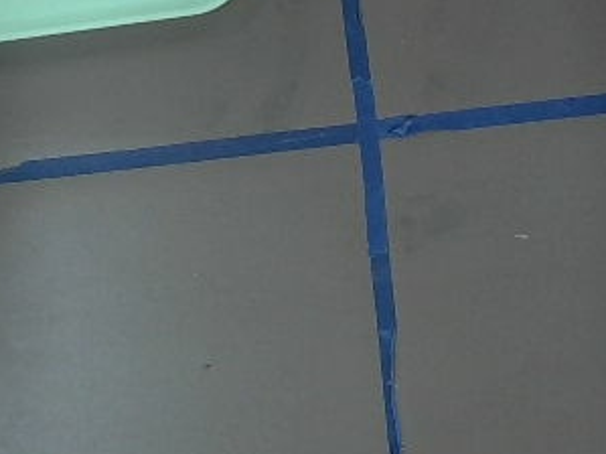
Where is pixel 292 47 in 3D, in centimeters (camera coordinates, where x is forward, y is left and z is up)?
(45.8, 0.5, 8.8)

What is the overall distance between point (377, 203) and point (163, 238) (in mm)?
109

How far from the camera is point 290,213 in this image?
1.545 feet

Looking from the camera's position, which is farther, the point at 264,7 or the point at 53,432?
the point at 53,432

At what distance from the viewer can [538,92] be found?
466 millimetres

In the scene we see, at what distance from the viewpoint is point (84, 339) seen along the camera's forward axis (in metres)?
0.48

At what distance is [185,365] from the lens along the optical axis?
0.48 metres

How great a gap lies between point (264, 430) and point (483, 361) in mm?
116

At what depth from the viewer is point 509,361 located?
48.7 centimetres

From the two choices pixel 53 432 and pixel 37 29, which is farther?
pixel 53 432

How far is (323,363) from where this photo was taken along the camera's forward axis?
19.04 inches

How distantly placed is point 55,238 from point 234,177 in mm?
94

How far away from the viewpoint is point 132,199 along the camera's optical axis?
1.530ft

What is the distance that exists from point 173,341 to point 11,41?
0.556ft

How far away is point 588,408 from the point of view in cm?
49.3

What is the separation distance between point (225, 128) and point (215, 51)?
3.8 cm

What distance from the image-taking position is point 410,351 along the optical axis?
1.590 feet

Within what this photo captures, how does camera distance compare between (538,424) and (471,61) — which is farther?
(538,424)

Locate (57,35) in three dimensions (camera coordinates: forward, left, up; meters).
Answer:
(0.450, 0.120, 0.093)

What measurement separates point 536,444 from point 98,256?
0.24 meters

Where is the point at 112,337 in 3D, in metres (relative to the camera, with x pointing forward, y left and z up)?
(0.477, 0.096, -0.055)
